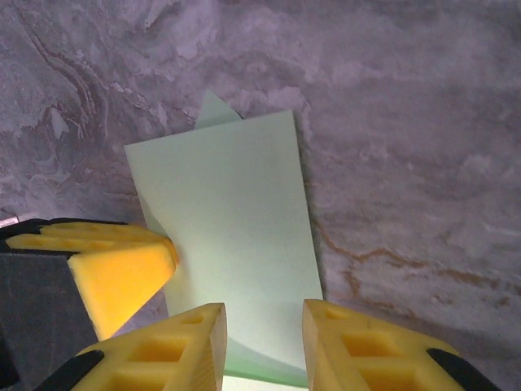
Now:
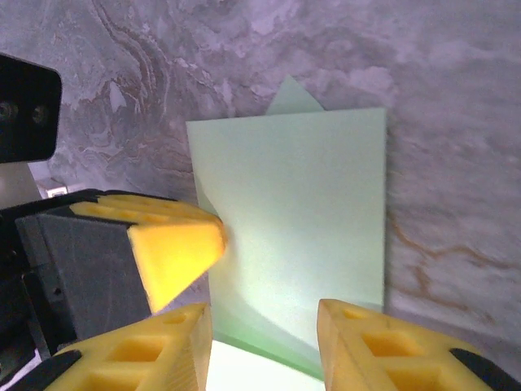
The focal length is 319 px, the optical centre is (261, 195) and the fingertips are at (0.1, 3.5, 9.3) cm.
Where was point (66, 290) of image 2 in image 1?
[4, 329]
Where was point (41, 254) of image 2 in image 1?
out of view
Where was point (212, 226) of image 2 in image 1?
[160, 246]
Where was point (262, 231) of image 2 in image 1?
[208, 248]
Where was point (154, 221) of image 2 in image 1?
[99, 248]
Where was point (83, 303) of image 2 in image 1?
[24, 341]
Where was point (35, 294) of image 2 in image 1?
out of view
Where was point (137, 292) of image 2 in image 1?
[83, 322]
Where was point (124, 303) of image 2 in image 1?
[68, 335]
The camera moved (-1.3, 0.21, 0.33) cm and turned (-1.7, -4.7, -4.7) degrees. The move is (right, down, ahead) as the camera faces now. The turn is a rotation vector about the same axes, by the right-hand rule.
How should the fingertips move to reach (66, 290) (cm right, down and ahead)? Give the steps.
Match in image 1: (4, 329)
Lens distortion: small
Corrected for the turn = (4, 329) rotated by (1.7, 4.7, 4.7) degrees = (38, 292)
Shift in x = 38 - 66 = -28 px
Pixels from centre = 38 - 261 = -223 px
Depth = (focal length · move right - pixels from centre · move ahead) / shift = (319 · (-1.3) - (-223) · 0.33) / (-28) = (-414.7 - (-73.59)) / (-28) = -341.11 / (-28) = 12.2 cm
Right of the camera ≈ -7.6 cm
Down from the camera ≈ 3.7 cm
Offset = (right, down, depth) - fingertips = (-7.6, 3.7, 12.2) - (0.1, 3.5, 9.3) = (-7.7, 0.2, 2.9) cm
Between the fingers? no
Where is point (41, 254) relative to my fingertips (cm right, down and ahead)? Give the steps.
Match in image 1: out of view, so can't triangulate
Depth by eye ≈ 12.2 cm
Right of the camera = (x - centre x) · depth / focal length = (41 - 261) · 12.2 / 319 = -8.4 cm
Down from the camera = (y - centre y) · depth / focal length = (254 - 195) · 12.2 / 319 = 2.3 cm
Offset = (right, down, depth) - fingertips = (-8.4, 2.3, 12.2) - (0.1, 3.5, 9.3) = (-8.5, -1.2, 2.9) cm
Between the fingers? no
